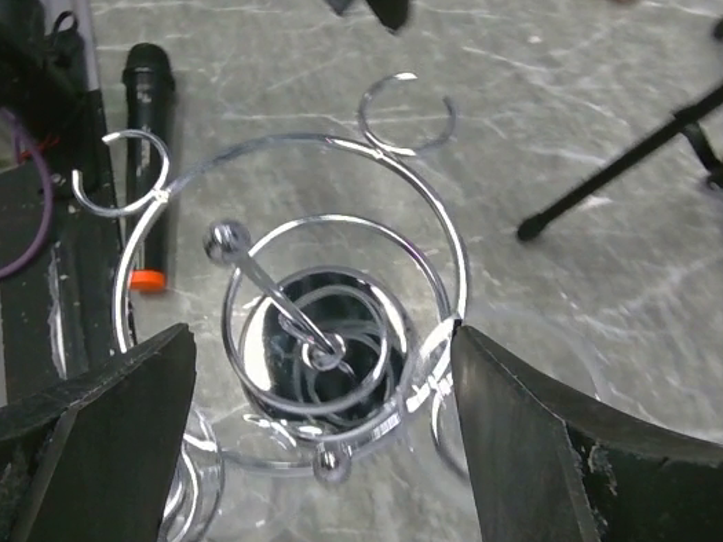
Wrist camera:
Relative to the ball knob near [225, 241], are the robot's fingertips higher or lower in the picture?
Lower

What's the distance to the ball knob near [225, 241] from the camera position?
About 15.5 cm

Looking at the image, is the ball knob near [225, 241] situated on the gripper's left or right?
Left

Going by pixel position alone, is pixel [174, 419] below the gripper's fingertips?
Yes

